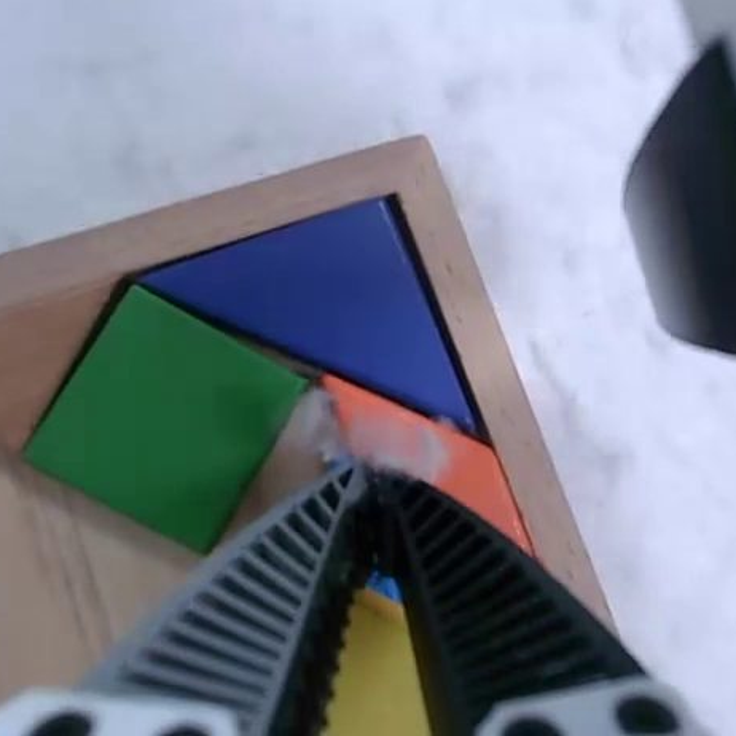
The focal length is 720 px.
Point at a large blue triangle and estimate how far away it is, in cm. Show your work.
Position in the image: (321, 289)
Edges: (309, 364), (379, 198)
Span in the image = √((379 - 309)² + (364 - 198)²) = 180 px
Actual span ≈ 3.1 cm
Depth = focal length × actual span / span in the image = 720 × 3.1 / 180 = 12.4 cm
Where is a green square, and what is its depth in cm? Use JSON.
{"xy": [160, 410], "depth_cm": 11.6}
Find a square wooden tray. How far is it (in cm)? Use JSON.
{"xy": [462, 289], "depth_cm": 12.6}
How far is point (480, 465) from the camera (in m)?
0.124
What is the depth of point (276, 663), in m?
0.080
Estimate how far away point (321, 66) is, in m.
0.131
